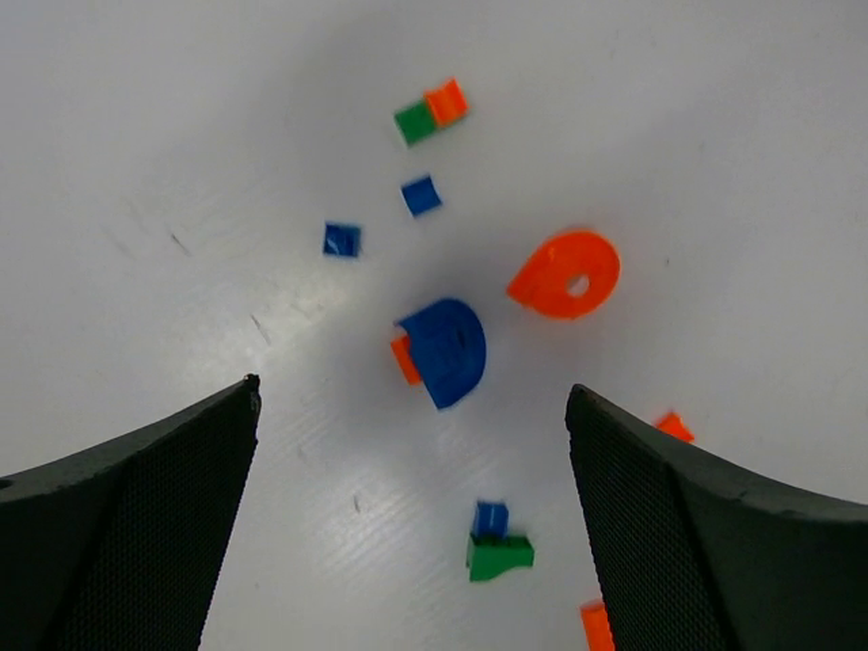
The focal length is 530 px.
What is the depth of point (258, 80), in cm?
25.7
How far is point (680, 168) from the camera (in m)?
0.276
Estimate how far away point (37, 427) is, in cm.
26.0
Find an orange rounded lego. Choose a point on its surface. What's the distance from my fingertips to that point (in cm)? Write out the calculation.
Where the fingertips would meet: pixel (411, 392), depth ≈ 14.9 cm
Orange rounded lego: pixel (574, 258), depth ≈ 26.5 cm
Ahead = object depth - fingertip depth = 26.5 - 14.9 = 11.6 cm
Right of the fingertips ≈ 7.7 cm
Down from the fingertips ≈ -5.3 cm
Straight-line distance = sqrt(ahead^2 + right^2 + down^2) = sqrt(11.6^2 + 7.7^2 + (-5.3)^2) = 14.9 cm
